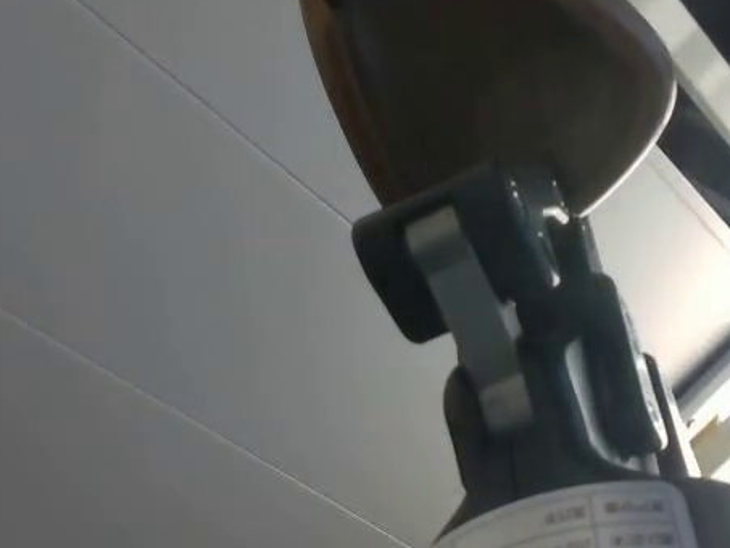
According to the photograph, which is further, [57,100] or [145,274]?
[145,274]

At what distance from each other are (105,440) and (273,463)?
0.292 m

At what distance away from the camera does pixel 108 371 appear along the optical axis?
1.567 meters

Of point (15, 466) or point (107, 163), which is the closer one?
point (107, 163)

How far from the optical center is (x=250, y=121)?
1.460 metres

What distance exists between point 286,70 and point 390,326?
476mm

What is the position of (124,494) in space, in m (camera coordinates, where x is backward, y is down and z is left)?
(-1.677, 0.374, 0.407)

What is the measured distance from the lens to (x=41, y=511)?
1643 millimetres

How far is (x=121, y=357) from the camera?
5.132ft

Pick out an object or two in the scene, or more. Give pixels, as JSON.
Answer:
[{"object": "cup", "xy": [477, 58]}]

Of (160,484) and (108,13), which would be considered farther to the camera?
(160,484)

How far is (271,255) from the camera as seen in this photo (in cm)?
156.2

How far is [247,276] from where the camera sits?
5.137 ft

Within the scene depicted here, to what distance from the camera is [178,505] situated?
1.717m

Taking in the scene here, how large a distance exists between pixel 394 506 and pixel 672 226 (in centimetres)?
73.7

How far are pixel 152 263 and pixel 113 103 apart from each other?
24.7 centimetres

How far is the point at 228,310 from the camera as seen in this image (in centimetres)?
158.2

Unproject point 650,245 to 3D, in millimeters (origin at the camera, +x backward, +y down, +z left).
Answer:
(-1747, -51, -513)
